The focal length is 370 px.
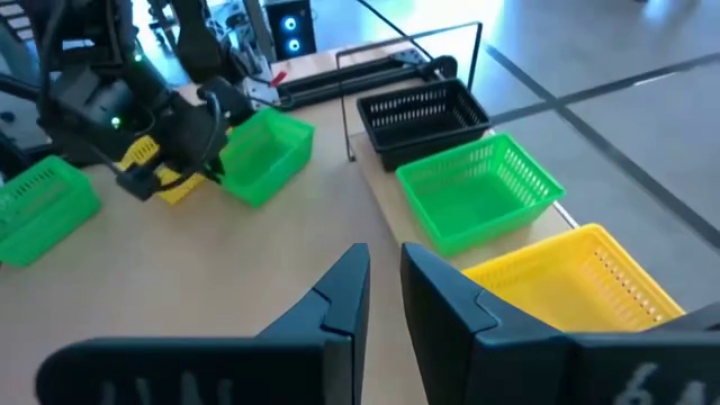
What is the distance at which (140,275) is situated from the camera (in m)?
0.484

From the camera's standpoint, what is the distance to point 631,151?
5.368ft

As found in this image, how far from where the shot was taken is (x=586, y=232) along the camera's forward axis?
1.113 feet

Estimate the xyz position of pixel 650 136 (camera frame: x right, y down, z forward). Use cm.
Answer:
(136.0, -31.4, 168.5)

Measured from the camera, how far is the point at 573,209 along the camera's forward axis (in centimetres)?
147.2

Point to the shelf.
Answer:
(362, 143)

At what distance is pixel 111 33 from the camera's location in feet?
1.033

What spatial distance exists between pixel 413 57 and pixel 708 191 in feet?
4.910

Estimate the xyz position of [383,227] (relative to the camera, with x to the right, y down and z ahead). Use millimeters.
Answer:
(33, 33, 500)

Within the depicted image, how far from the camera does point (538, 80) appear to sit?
81.17 inches

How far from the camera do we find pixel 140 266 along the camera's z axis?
494 mm

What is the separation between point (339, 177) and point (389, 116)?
120 mm

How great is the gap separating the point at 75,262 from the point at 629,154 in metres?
1.987

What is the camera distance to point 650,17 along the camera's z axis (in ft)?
7.737

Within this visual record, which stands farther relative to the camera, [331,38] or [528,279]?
[331,38]

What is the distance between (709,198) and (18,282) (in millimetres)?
2078

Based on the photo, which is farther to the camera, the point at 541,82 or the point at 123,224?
the point at 541,82

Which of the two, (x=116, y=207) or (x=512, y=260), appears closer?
(x=512, y=260)
